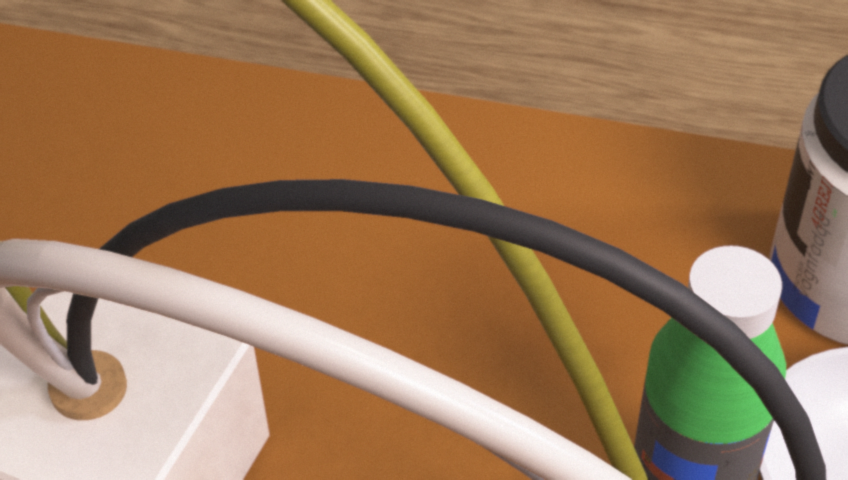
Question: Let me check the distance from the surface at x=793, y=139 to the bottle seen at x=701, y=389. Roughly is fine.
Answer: ~1136 mm.

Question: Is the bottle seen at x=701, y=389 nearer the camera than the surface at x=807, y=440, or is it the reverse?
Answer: The surface at x=807, y=440.

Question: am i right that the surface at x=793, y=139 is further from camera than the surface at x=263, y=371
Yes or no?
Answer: Yes.

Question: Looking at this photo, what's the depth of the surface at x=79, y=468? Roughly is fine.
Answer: ~552 mm.

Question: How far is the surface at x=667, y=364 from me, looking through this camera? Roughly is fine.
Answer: ~524 mm.

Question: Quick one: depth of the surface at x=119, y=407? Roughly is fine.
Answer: ~569 mm.

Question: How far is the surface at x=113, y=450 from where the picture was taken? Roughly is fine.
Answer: ~557 mm.

